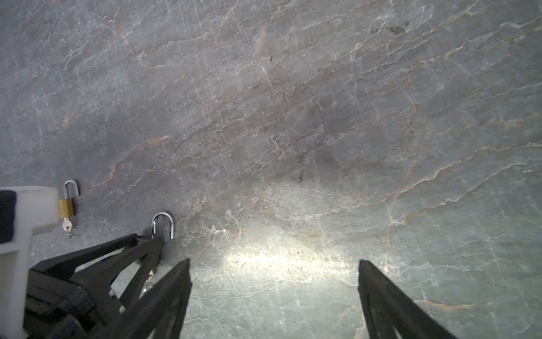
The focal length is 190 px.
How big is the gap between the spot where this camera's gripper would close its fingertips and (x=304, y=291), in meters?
0.112

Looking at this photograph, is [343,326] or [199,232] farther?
[199,232]

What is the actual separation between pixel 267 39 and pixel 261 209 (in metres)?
0.159

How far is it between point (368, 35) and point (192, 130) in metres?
0.193

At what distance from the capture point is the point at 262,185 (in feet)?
0.630

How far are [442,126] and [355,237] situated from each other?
109 mm

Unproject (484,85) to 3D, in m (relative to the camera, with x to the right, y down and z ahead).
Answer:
(0.158, -0.054, 0.142)

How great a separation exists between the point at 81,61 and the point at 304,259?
0.380 meters

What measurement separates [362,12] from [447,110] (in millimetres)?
104

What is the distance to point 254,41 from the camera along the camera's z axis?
7.58 inches

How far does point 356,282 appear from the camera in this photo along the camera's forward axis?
169mm

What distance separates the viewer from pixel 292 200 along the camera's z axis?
0.602 ft

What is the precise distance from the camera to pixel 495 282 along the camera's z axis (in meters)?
0.142

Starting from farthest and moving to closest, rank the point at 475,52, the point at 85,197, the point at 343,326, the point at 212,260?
the point at 85,197, the point at 212,260, the point at 343,326, the point at 475,52

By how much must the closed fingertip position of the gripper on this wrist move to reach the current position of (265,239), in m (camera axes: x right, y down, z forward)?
(-0.008, 0.022, 0.097)

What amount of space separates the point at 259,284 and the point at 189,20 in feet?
0.918

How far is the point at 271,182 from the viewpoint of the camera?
18.9cm

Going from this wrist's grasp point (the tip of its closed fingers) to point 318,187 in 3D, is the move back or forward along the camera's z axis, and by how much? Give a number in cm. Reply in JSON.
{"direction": "forward", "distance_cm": 8.2}

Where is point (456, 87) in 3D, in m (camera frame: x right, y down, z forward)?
(0.141, -0.054, 0.147)

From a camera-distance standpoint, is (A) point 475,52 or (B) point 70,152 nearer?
(A) point 475,52

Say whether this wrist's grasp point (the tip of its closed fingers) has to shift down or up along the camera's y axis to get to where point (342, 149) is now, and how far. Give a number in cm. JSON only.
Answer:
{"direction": "up", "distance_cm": 6.2}

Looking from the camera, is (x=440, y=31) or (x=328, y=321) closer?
(x=440, y=31)

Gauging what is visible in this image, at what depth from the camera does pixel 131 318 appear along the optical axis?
0.212ft

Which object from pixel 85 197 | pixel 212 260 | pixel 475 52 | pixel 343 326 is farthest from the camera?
pixel 85 197

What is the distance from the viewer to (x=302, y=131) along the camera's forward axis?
180mm

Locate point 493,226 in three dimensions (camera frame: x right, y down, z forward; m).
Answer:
(0.164, 0.045, 0.142)

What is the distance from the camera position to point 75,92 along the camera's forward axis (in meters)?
0.269
